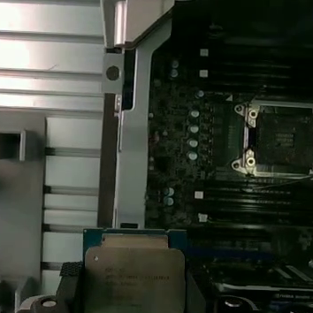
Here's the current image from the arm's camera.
quick q: the spot at (149, 17) farther from cam than the spot at (112, 110)? (yes/no)
No
How far apart, point to point, are the cpu at (132, 290) and the spot at (149, 17) in mm?
143 millimetres
Say the depth of the cpu at (132, 290). (Unit: mm)
152 millimetres
